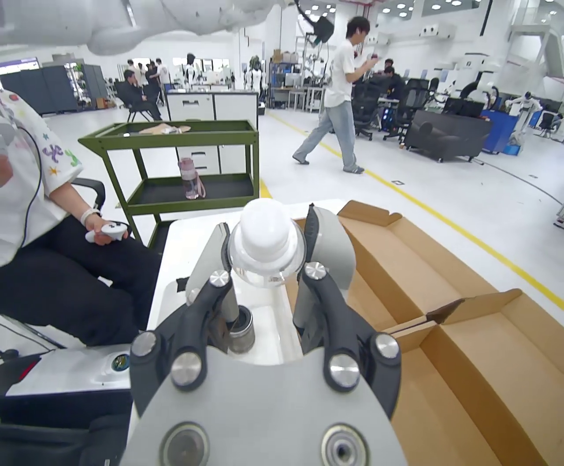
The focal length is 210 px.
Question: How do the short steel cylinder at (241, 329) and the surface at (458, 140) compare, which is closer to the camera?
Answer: That would be the short steel cylinder at (241, 329).

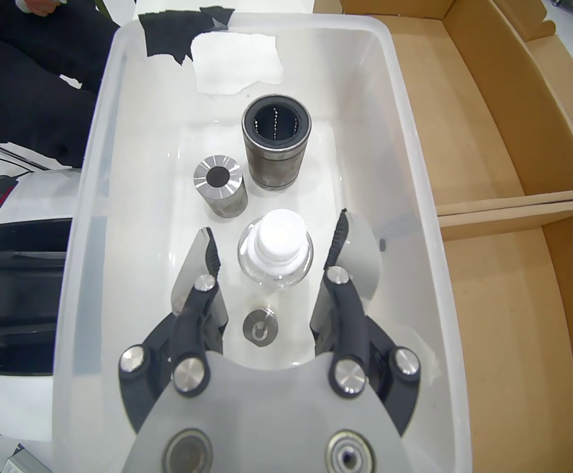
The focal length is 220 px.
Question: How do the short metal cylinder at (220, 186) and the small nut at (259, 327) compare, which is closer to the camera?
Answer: That would be the small nut.

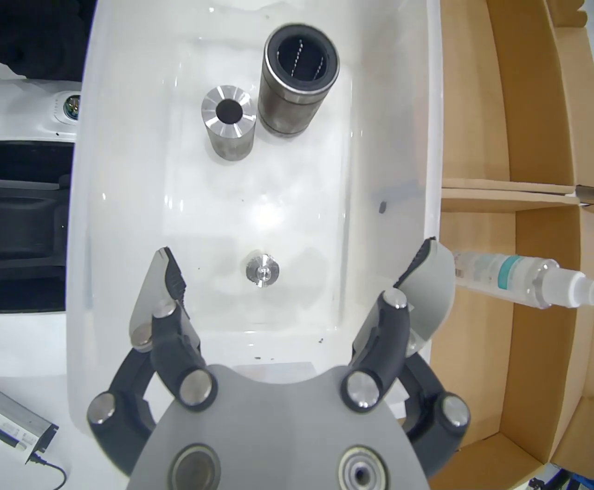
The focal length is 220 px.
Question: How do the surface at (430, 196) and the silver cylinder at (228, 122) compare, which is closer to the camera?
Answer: That would be the surface at (430, 196).

